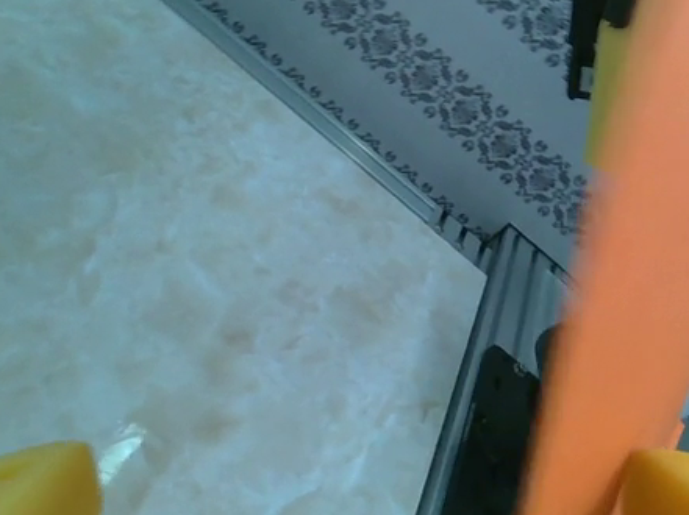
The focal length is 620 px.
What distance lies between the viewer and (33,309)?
0.359 metres

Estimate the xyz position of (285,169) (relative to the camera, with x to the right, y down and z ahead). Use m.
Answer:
(-0.054, -0.080, 0.560)

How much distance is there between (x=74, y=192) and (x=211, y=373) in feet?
0.511

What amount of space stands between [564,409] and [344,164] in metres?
0.548

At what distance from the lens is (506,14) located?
2.002ft

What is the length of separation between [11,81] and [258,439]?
31.0cm

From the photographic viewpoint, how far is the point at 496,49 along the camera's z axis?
0.632 meters

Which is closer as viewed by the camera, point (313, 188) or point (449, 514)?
point (449, 514)

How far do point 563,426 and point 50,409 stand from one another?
31.6 cm

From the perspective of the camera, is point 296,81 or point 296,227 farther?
point 296,81

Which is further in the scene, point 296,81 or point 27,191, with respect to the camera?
point 296,81

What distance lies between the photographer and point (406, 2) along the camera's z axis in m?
0.636

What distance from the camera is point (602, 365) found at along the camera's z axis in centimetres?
8.5

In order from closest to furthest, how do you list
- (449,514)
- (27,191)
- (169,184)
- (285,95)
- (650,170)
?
(650,170)
(27,191)
(449,514)
(169,184)
(285,95)

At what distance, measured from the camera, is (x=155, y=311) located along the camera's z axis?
0.403 meters

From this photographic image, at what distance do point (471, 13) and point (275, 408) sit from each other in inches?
17.46

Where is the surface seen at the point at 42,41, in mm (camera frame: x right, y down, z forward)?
(-237, -170, 483)

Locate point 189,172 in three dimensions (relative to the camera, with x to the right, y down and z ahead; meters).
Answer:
(-0.123, -0.068, 0.492)

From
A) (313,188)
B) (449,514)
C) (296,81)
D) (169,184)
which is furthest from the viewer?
(296,81)

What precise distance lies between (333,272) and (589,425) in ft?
1.422

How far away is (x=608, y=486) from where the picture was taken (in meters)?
0.093

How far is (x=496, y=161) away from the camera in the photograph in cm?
69.9

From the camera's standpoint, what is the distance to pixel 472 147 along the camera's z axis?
27.55 inches
